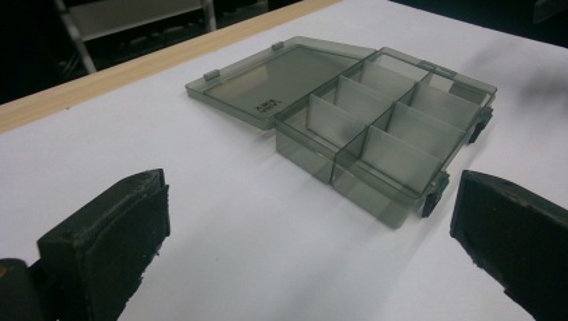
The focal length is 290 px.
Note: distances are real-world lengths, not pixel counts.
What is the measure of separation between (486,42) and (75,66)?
5.506 ft

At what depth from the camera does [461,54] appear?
0.436m

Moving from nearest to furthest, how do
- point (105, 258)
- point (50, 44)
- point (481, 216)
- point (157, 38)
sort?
1. point (105, 258)
2. point (481, 216)
3. point (50, 44)
4. point (157, 38)

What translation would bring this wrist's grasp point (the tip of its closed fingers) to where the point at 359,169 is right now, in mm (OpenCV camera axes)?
(45, -1, 96)

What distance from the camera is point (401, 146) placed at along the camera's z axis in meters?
0.231

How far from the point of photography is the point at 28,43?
3.515 ft

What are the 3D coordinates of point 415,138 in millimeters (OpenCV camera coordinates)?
(124, -21, 273)

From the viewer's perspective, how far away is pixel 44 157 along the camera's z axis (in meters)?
0.262

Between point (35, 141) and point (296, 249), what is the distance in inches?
10.57

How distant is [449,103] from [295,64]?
193 millimetres

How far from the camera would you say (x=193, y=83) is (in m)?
0.337

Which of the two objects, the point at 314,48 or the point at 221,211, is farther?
the point at 314,48

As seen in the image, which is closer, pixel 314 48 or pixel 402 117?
pixel 402 117

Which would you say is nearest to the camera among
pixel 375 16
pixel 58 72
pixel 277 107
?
pixel 277 107

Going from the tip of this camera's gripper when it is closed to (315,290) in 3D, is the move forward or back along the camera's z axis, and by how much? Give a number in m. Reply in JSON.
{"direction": "forward", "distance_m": 0.076}

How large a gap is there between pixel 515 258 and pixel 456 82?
0.973 ft

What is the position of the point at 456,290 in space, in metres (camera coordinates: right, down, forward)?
(0.115, 0.087, 0.193)

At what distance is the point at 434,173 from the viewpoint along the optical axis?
0.211m

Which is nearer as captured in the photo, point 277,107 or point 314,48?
point 277,107

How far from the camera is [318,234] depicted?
0.715 feet

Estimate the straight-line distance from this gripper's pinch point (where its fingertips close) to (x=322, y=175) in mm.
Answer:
136

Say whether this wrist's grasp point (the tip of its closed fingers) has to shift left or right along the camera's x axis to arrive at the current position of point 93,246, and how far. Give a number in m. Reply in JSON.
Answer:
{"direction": "left", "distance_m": 0.046}

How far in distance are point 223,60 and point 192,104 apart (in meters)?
0.107

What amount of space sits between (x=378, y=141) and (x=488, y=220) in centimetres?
17.1

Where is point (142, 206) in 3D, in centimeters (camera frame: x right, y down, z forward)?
(-3.5, 1.1, 7.2)

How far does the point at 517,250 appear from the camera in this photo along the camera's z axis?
6.9cm

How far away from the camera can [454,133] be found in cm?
24.5
